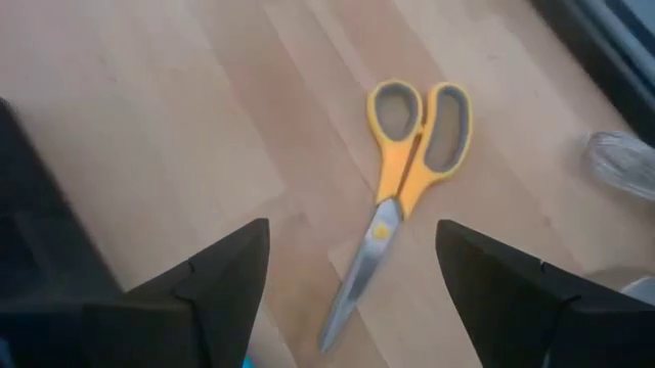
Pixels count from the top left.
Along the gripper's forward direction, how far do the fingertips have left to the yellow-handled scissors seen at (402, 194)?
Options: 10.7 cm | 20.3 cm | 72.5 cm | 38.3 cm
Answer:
10.7 cm
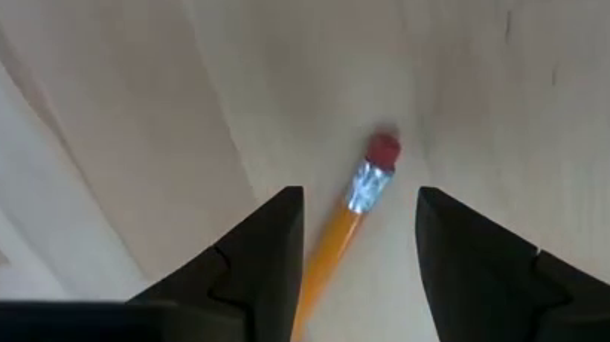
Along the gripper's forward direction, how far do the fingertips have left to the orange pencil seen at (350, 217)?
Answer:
1.4 cm.
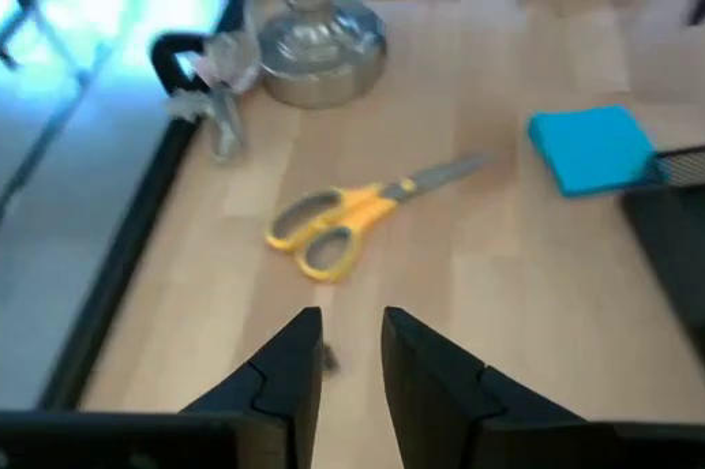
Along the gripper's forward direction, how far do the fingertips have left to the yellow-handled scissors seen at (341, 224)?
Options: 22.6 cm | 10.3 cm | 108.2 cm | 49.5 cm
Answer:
22.6 cm
